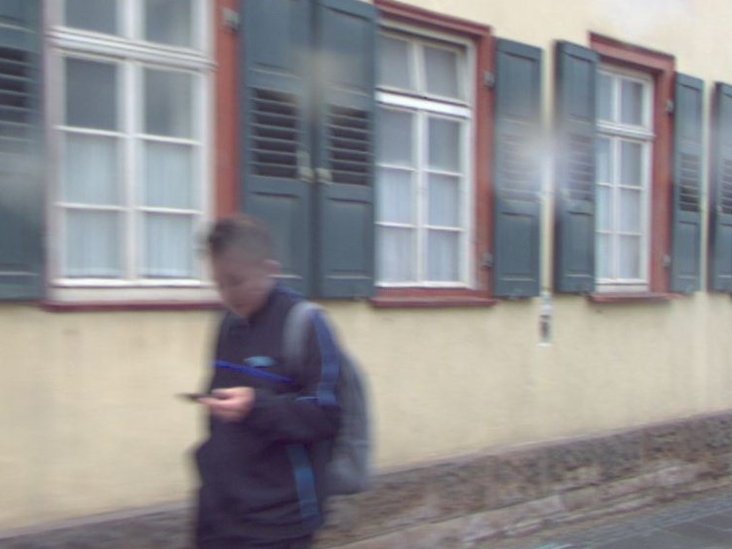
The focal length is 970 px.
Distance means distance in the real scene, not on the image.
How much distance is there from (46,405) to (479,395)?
9.61ft

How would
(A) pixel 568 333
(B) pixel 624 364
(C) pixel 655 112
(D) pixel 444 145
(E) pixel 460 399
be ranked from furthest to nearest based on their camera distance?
(C) pixel 655 112 → (B) pixel 624 364 → (A) pixel 568 333 → (D) pixel 444 145 → (E) pixel 460 399

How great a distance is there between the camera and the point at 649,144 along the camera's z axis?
7737mm

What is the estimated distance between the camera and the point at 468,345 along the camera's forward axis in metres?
5.94

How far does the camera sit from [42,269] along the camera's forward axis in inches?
146

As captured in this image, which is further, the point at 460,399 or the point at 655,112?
the point at 655,112

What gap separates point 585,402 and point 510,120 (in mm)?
1911

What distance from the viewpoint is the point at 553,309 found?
6601 mm

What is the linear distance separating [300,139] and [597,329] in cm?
297

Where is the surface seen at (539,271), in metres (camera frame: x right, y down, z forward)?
(1.02, -0.01, 6.34)

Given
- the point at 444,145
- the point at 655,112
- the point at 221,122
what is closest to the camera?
the point at 221,122

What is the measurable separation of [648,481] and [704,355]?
4.04 ft

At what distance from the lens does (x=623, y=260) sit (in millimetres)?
7534

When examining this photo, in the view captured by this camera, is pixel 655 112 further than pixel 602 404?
Yes

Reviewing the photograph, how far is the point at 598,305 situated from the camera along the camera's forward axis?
695 centimetres

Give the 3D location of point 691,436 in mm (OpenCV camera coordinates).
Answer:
(2323, 1168, 7825)

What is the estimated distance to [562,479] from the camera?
658 centimetres

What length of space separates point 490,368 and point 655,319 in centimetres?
195

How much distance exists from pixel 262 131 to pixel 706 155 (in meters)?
4.43

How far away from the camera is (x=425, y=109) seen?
5.81 m

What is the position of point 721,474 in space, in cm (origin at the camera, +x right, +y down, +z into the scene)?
(265, 149, 820)

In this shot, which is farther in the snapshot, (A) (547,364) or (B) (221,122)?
(A) (547,364)

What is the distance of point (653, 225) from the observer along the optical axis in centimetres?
775
